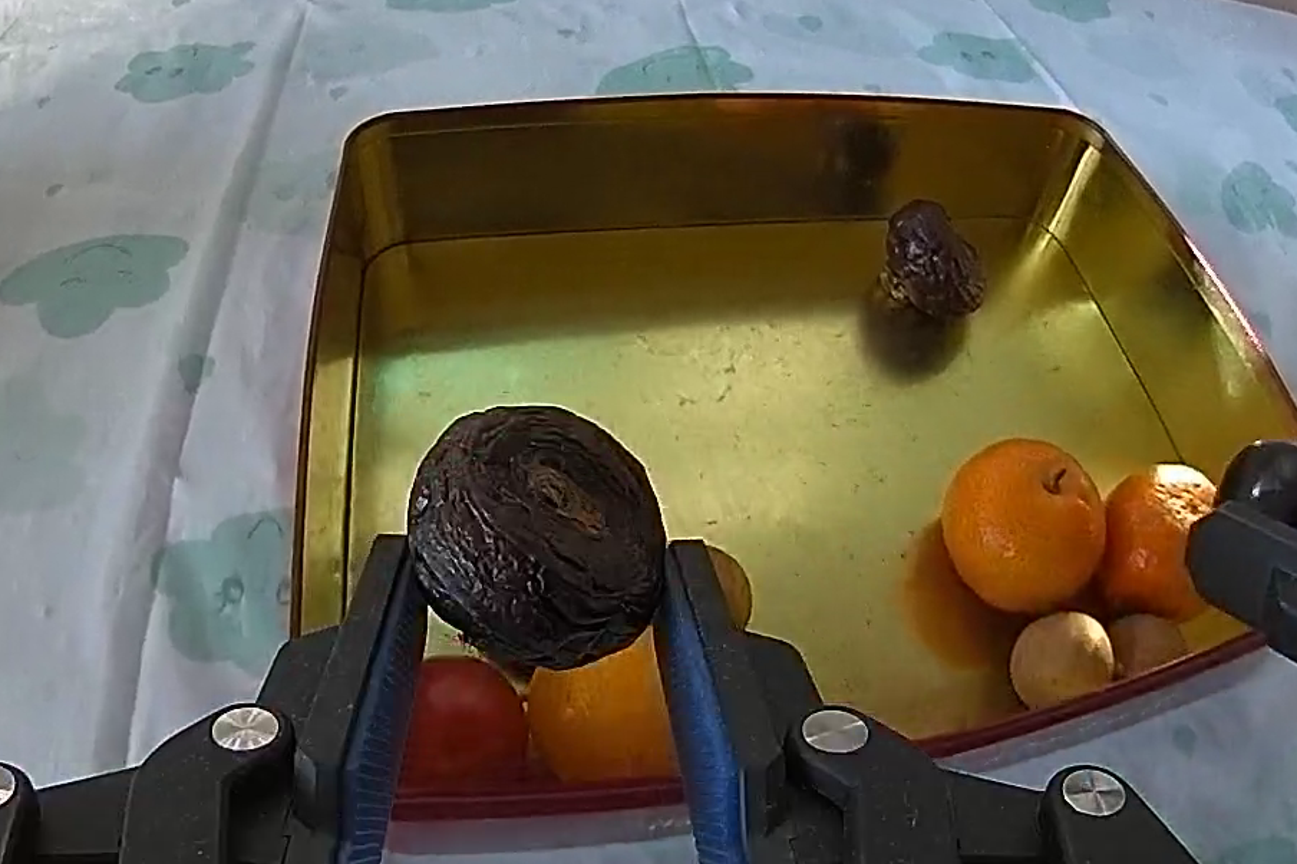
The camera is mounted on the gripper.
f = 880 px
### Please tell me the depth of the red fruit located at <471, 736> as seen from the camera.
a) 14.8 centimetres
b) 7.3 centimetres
a

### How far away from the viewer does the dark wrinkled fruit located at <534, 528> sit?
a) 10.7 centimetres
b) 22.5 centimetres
a

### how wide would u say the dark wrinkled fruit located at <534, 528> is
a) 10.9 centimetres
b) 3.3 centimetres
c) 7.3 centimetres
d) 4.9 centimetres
b

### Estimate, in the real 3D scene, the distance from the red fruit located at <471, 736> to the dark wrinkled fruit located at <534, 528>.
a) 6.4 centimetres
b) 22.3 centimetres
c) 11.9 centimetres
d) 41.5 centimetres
a

